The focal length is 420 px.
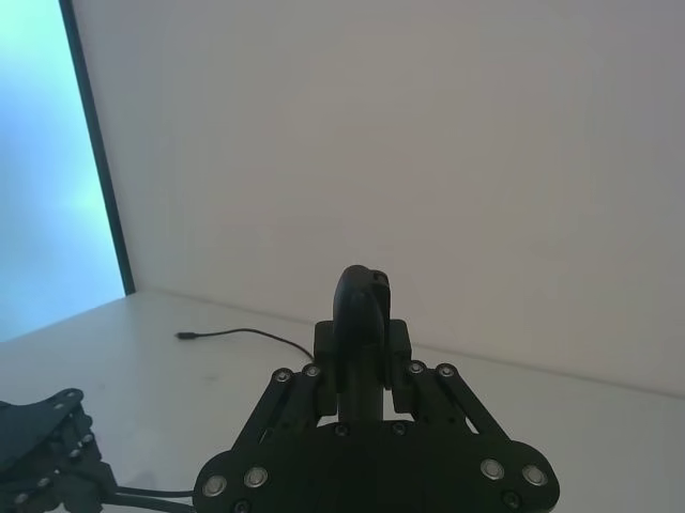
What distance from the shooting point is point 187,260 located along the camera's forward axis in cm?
86.8

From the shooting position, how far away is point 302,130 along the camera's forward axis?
0.640 m

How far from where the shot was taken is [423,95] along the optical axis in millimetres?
539

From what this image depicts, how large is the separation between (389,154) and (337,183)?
0.095 m

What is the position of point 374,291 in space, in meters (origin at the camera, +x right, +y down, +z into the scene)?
(0.011, 0.013, 0.154)

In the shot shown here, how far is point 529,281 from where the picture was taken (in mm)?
532

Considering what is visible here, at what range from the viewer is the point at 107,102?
33.04 inches

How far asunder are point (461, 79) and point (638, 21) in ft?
0.587

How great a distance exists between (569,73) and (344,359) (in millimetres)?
457

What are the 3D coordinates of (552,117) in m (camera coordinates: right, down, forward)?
(0.236, -0.159, 0.474)

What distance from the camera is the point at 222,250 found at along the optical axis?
807 mm

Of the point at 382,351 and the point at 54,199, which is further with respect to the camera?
the point at 54,199

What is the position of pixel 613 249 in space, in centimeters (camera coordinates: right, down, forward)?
(30.6, -0.8, 47.4)

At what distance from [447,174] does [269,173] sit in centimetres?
29.9

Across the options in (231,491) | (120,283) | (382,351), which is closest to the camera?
(231,491)

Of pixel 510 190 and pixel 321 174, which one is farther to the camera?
pixel 321 174

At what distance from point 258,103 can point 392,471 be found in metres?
0.654

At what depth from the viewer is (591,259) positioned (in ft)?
1.601

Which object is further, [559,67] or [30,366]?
[30,366]

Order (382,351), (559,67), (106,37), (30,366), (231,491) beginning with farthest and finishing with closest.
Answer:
(106,37) > (30,366) > (559,67) > (382,351) > (231,491)

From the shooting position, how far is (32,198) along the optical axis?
0.882m

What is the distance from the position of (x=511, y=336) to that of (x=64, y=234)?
93.4cm

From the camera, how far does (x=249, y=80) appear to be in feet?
2.165
